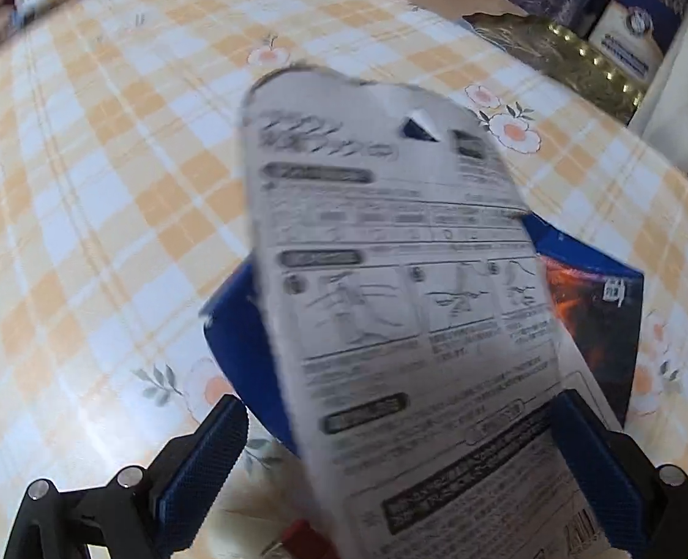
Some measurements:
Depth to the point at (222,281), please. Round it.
16 centimetres
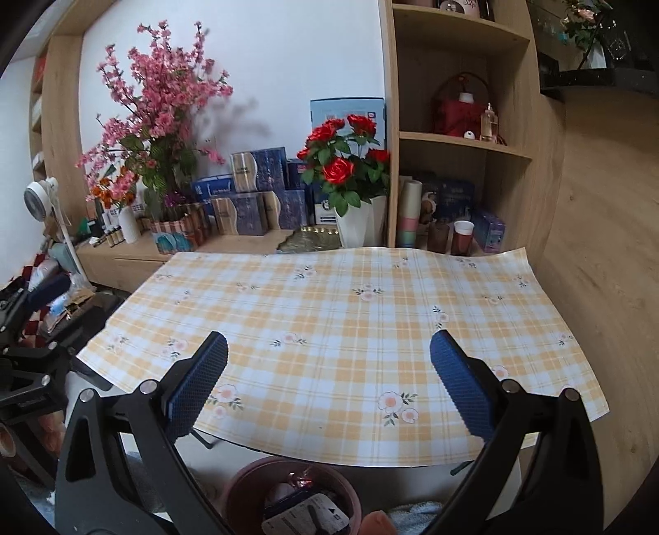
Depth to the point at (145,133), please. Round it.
77 centimetres
